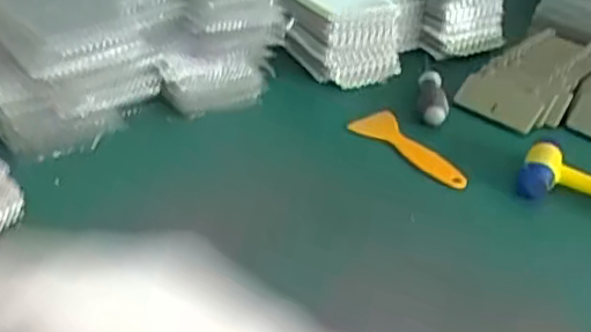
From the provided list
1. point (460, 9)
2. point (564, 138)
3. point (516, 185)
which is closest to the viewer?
point (516, 185)

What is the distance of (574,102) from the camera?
754 millimetres

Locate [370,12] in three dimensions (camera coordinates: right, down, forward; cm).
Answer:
(7.7, -15.8, 74.9)

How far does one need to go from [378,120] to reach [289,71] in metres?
0.118

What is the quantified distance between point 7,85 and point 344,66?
34.2 cm

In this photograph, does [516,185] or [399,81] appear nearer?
[516,185]

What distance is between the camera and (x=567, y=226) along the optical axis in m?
0.688

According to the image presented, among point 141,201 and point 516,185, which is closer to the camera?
point 516,185

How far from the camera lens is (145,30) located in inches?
24.56

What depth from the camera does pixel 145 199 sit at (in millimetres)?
753

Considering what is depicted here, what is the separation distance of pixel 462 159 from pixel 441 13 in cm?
22.4

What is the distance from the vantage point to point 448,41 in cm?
84.3

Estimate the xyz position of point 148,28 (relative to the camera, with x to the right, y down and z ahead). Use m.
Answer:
(-0.128, -0.120, 0.632)

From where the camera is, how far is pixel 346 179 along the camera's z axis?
738 millimetres

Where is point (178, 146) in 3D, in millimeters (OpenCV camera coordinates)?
(-116, -20, 727)

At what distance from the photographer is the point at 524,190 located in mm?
659

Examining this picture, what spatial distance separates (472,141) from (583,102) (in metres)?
0.141

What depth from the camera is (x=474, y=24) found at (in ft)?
2.747

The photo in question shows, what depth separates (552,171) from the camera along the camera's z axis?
656mm

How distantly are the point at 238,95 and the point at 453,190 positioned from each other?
0.742 feet

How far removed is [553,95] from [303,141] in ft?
0.893

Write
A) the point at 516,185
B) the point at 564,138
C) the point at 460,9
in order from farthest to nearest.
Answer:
the point at 460,9
the point at 564,138
the point at 516,185
